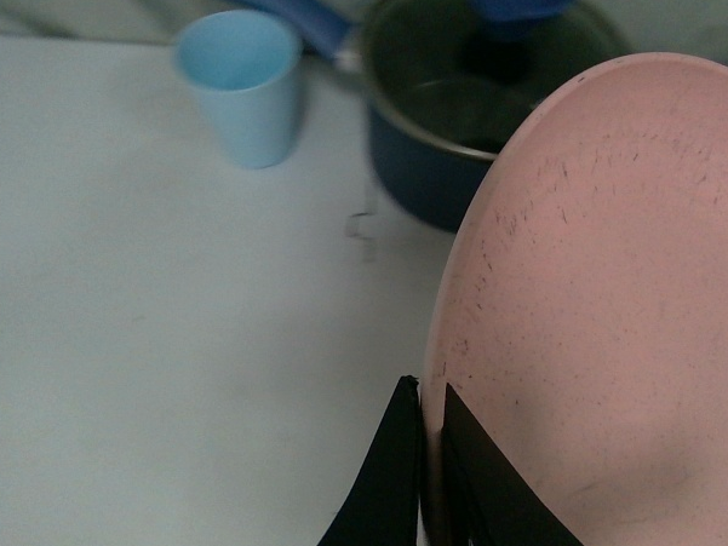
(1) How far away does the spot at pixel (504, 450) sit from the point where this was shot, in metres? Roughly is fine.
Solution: 0.12m.
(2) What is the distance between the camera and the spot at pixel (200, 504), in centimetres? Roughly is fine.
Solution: 26cm.
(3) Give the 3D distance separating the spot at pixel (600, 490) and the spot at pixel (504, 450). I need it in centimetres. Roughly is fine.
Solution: 4cm.
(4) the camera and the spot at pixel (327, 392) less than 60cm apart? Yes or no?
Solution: Yes.
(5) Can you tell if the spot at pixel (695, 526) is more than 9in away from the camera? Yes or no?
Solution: No.
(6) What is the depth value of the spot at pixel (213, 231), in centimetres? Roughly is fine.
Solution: 34cm.
